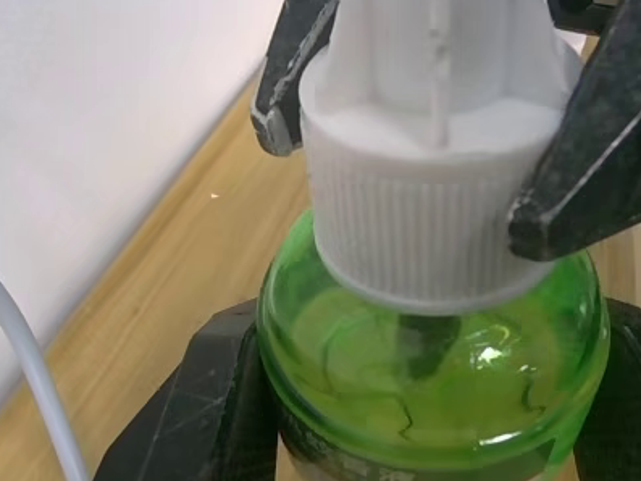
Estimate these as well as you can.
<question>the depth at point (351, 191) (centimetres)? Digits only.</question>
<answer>5.7</answer>
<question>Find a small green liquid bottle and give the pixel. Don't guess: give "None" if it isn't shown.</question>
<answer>(431, 389)</answer>
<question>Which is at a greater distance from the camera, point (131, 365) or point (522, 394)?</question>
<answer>point (131, 365)</answer>
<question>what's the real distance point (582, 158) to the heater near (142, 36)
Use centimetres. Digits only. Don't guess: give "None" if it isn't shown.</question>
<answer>None</answer>
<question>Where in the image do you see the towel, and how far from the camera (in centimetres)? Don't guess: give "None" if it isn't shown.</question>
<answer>None</answer>
